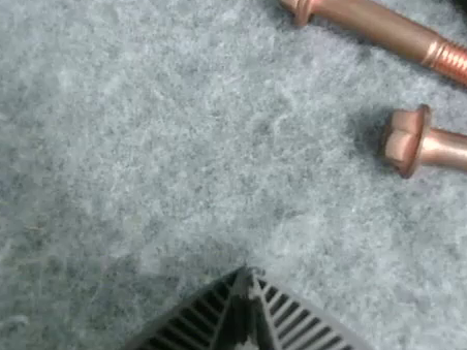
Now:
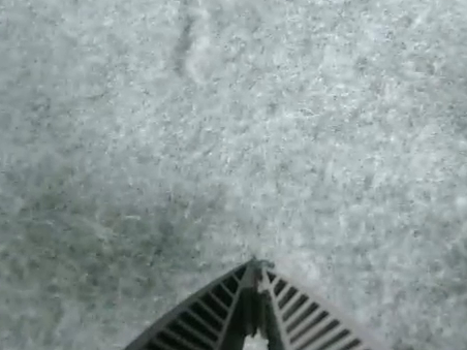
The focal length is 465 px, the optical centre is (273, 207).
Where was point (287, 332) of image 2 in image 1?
on the gripper
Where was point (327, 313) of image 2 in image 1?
on the gripper
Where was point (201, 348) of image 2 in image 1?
on the gripper
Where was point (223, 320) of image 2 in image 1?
on the gripper
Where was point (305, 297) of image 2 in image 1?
on the gripper
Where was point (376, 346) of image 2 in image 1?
on the gripper
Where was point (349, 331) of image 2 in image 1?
on the gripper
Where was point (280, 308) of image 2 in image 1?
on the gripper
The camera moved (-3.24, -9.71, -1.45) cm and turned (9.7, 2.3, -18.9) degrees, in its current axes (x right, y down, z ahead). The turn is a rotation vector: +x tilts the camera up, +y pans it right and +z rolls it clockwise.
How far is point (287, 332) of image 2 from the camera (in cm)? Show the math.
In image 1: it moves with the camera, so can't triangulate
Depth ~ 10.3 cm
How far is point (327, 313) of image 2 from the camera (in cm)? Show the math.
In image 1: it moves with the camera, so can't triangulate
Depth ~ 10.7 cm
